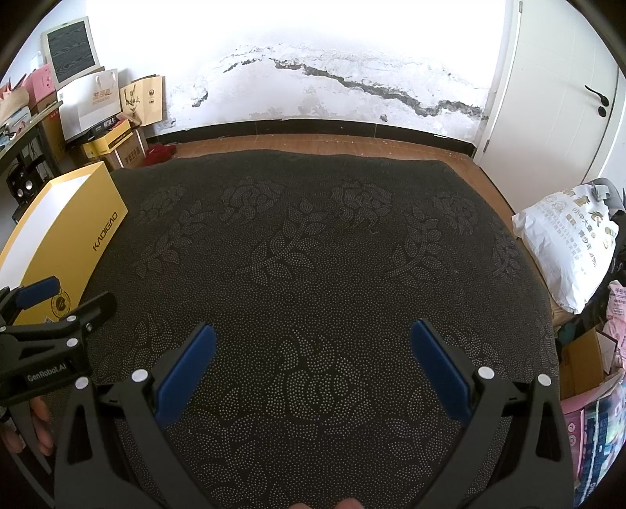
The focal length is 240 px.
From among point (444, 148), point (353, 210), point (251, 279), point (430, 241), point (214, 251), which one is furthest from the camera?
point (444, 148)

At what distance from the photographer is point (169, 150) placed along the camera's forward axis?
125.3cm

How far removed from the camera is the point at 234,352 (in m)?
0.202

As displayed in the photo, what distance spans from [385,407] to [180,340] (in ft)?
0.678

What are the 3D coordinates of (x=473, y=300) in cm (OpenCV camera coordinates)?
(19.1, 5.3, 23.9)

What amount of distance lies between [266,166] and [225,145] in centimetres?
124.1

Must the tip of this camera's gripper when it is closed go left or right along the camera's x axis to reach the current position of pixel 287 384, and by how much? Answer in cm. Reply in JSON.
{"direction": "left", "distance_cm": 2.5}

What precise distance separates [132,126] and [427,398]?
5.739 ft

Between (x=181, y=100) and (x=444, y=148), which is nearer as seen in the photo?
(x=181, y=100)

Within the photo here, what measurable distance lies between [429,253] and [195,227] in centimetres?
31.0

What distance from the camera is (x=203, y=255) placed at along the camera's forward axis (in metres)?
0.269

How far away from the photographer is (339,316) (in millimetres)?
229

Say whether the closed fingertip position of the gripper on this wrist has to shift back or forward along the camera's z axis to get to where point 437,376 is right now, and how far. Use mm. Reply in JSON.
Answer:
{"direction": "back", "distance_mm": 53}

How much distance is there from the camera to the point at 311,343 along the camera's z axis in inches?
8.32

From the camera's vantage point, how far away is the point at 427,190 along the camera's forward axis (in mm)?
367

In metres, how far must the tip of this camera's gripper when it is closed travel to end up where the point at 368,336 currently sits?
0.108

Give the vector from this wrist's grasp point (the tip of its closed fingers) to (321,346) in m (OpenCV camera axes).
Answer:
(0.005, 0.046, 0.081)

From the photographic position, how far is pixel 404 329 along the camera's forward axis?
22.1 cm

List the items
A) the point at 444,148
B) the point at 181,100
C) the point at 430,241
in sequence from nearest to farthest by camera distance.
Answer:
the point at 430,241 < the point at 181,100 < the point at 444,148

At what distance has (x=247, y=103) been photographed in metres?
1.267

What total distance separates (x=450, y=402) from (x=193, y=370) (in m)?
0.099

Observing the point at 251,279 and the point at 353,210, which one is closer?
the point at 251,279

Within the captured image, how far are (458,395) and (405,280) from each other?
0.205 m

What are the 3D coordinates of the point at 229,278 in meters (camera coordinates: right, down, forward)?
(-0.093, 0.024, 0.251)

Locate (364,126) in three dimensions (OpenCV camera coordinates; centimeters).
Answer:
(33.2, -86.0, 140.2)

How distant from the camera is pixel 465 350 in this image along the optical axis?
0.203m

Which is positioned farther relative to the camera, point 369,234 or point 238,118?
point 238,118
